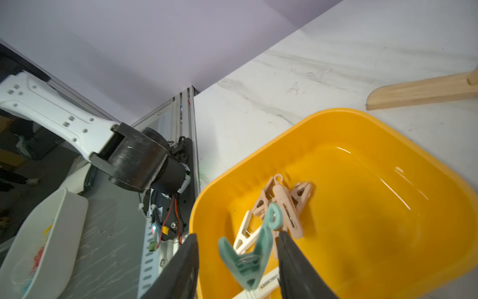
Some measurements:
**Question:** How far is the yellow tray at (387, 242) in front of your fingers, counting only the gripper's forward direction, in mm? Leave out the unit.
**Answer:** 49

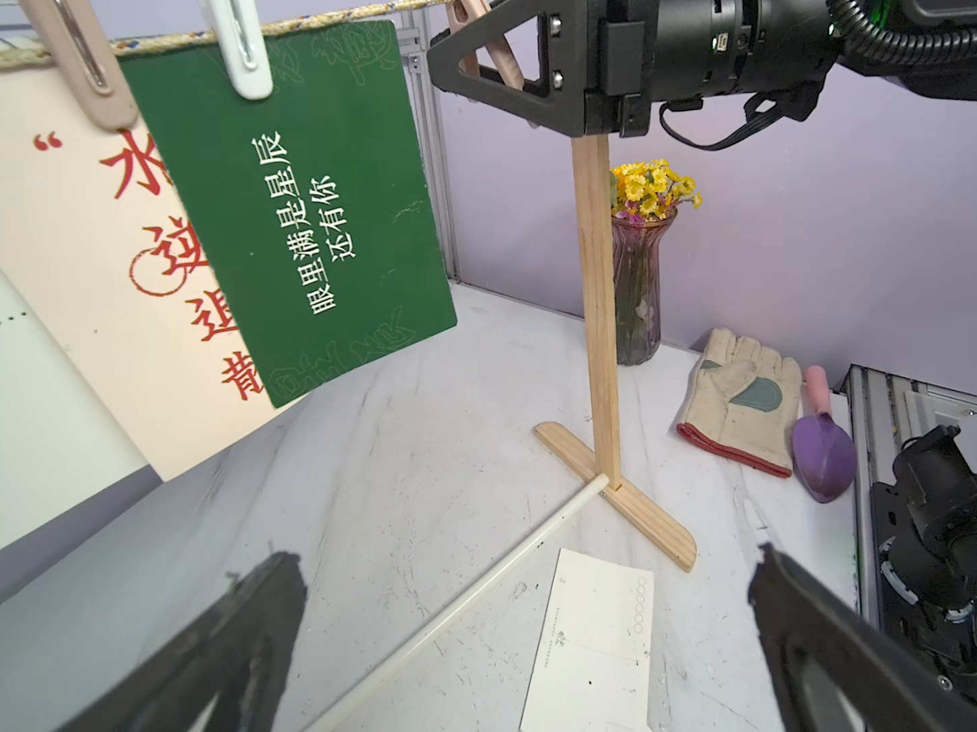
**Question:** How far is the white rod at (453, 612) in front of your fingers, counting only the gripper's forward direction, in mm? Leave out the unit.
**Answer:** 193

